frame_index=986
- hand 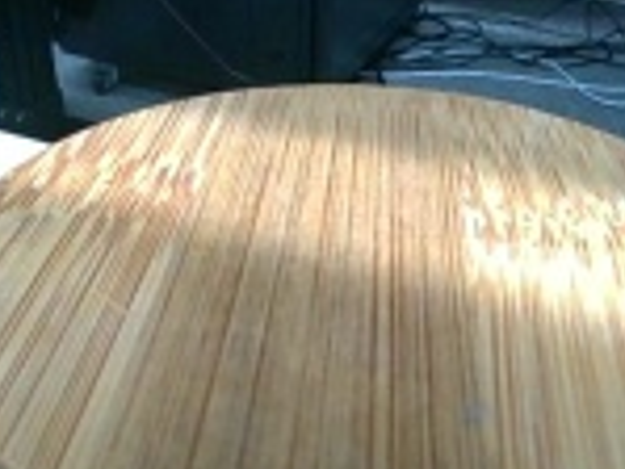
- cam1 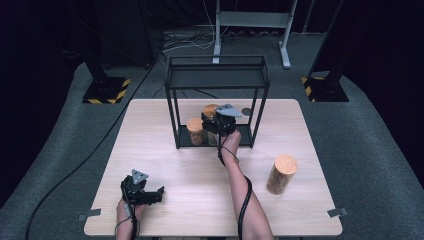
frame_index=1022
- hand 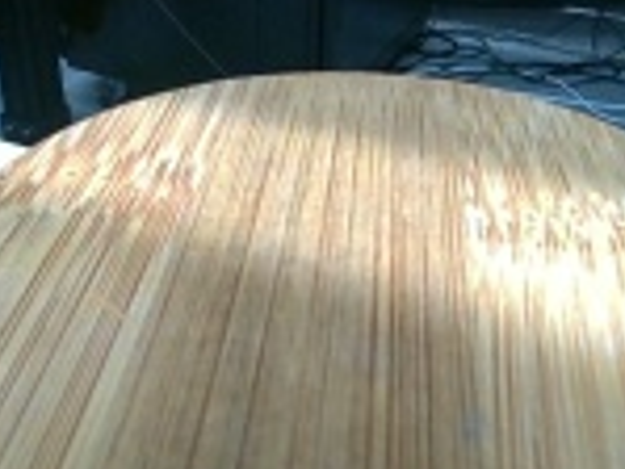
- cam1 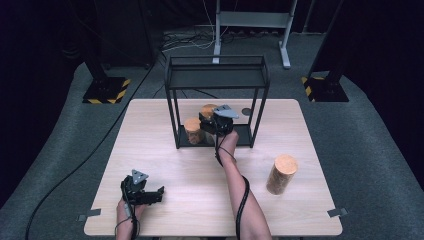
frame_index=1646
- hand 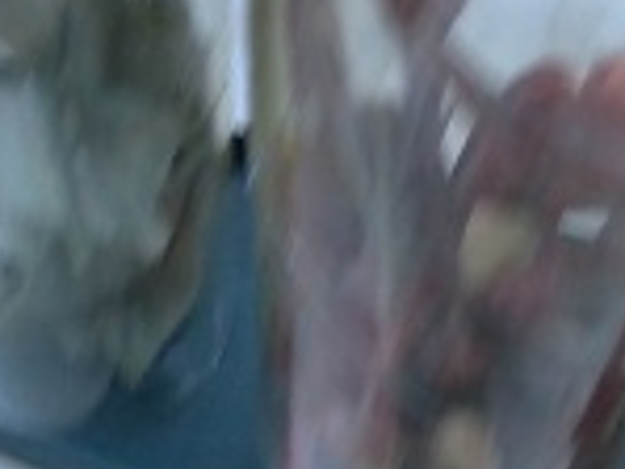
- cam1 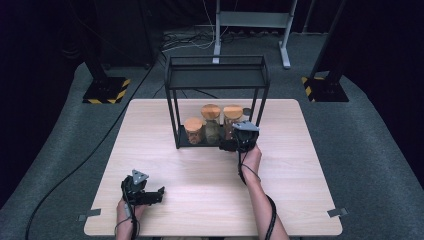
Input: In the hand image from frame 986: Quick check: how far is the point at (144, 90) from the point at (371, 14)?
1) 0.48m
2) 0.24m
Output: 1) 0.48m
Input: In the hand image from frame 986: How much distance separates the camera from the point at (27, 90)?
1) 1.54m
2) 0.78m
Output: 1) 1.54m
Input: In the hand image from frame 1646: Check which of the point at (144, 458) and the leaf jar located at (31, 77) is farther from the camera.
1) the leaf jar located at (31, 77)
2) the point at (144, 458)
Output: 2) the point at (144, 458)
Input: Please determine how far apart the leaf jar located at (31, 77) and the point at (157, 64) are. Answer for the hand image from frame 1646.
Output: 0.02m
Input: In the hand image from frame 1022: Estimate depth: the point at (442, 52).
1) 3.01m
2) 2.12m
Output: 2) 2.12m
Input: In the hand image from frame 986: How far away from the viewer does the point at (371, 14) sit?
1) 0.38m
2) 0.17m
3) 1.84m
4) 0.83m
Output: 3) 1.84m
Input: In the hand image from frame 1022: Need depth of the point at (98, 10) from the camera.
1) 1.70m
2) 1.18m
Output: 1) 1.70m
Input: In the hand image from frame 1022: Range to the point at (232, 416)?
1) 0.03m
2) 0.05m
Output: 2) 0.05m
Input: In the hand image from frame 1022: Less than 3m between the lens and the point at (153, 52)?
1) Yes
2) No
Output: 1) Yes
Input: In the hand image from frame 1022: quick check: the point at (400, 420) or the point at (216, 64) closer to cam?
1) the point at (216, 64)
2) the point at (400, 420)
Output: 2) the point at (400, 420)
